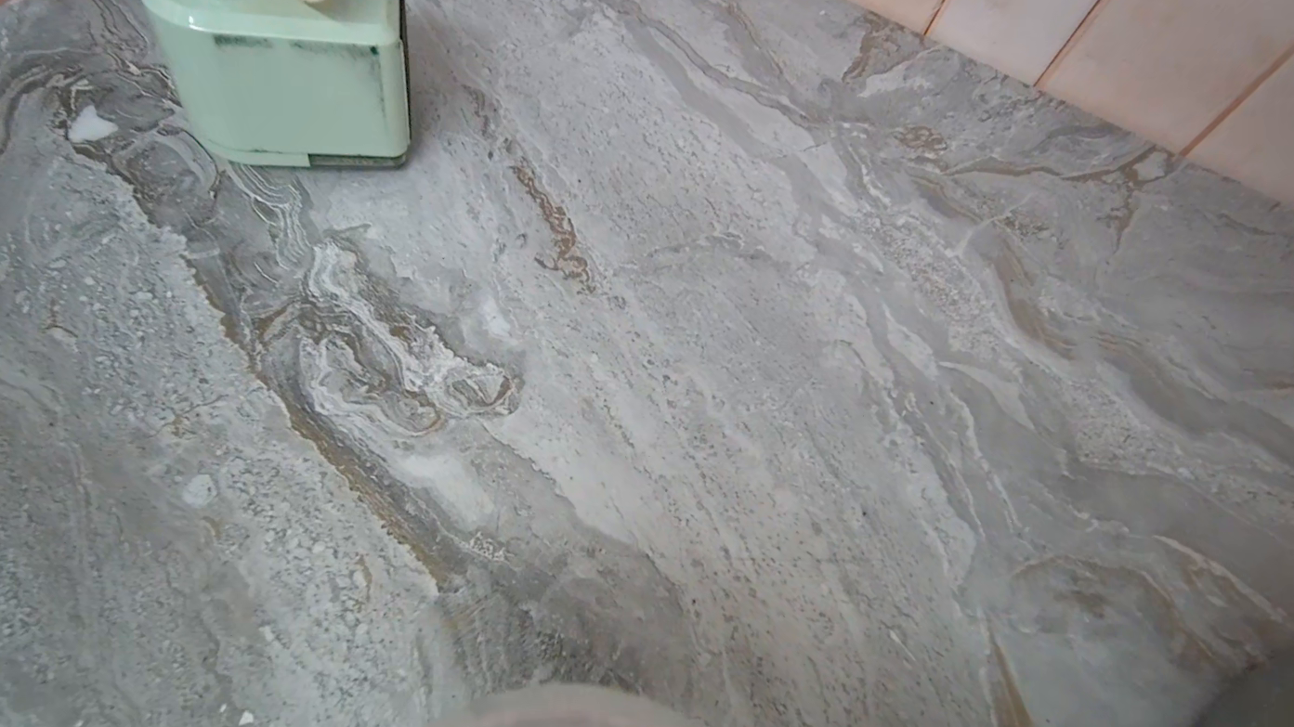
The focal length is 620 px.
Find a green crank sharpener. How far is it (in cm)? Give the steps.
Pixel: (278, 11)
Edge pixels: (152, 23), (403, 20)
Size in the image = sqrt((403 - 152)**2 + (23 - 20)**2) = 251 px
Physical size ~ 8.2 cm
Depth = focal length * physical size / size in the image = 620 * 8.2 / 251 = 20.3 cm
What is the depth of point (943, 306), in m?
0.250
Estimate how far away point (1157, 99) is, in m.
0.312
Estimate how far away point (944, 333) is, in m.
0.245
